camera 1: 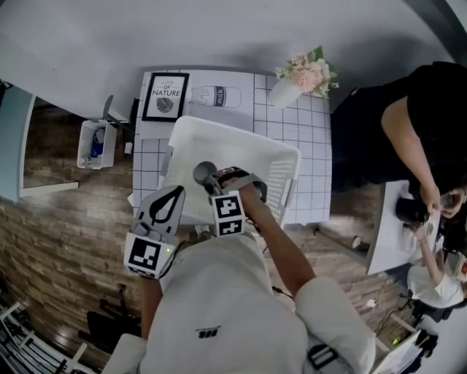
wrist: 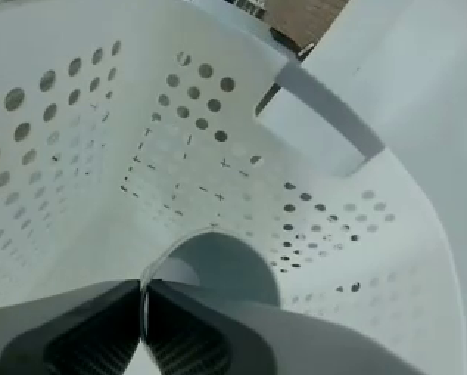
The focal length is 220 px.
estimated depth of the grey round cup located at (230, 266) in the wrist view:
6 inches
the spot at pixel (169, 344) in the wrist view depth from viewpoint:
3 inches
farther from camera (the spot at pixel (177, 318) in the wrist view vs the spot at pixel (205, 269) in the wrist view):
the spot at pixel (205, 269) in the wrist view
